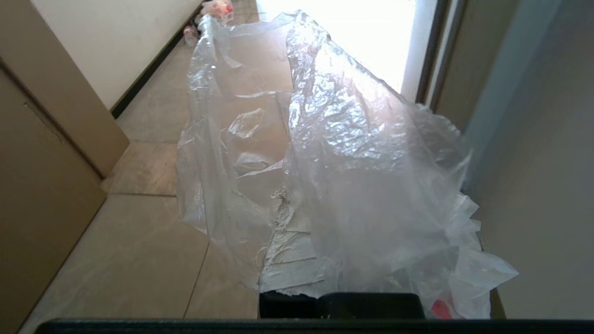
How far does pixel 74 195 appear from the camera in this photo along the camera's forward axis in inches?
34.18

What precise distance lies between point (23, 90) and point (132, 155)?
39.8cm

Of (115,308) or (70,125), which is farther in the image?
(70,125)

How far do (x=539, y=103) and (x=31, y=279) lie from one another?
3.838 feet

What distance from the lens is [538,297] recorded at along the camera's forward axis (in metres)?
0.496

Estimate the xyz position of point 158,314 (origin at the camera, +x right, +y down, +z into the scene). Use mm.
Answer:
(-343, 359, 729)

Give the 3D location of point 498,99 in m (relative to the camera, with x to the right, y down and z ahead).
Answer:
(0.393, -0.135, 0.582)

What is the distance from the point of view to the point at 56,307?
0.752 metres

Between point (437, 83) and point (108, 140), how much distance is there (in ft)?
3.453

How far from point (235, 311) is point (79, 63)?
1.081m

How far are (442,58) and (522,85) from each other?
0.499 feet

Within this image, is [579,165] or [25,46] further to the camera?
[25,46]

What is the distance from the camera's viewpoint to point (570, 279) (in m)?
0.429

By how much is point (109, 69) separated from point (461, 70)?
4.386ft

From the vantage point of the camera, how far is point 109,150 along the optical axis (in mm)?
1052

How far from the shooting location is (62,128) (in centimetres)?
86.1

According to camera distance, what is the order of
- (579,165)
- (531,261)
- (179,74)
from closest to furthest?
(579,165) < (531,261) < (179,74)

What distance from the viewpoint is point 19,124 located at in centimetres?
71.8

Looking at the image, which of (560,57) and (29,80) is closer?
(560,57)

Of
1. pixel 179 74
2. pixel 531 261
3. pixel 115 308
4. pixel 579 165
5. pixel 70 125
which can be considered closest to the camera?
pixel 579 165

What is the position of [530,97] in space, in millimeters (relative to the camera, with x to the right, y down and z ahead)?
(407, -124, 519)

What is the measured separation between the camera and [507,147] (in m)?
0.586

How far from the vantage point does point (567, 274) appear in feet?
1.421
